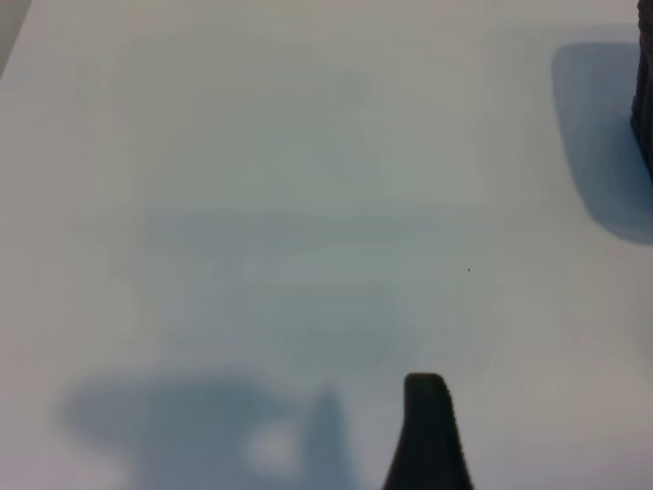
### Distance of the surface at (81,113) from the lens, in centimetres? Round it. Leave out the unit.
34

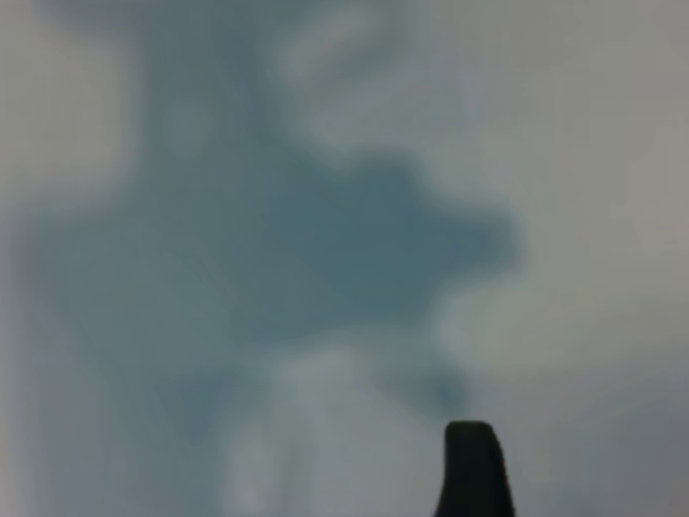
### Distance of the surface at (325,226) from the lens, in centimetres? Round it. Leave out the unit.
21

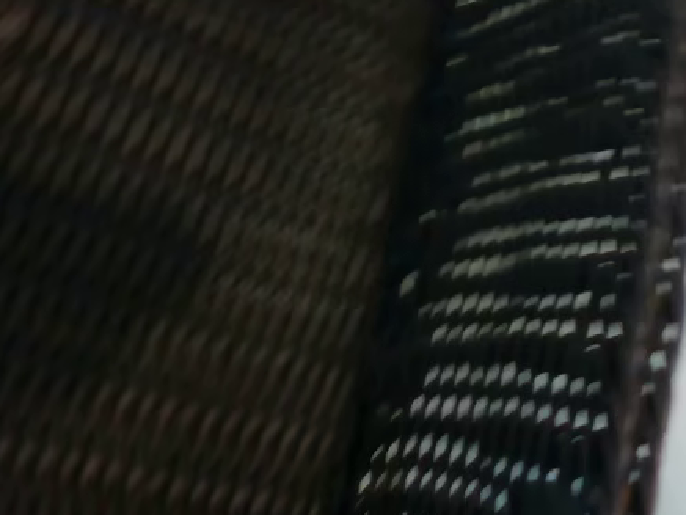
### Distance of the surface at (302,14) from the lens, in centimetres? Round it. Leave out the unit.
22

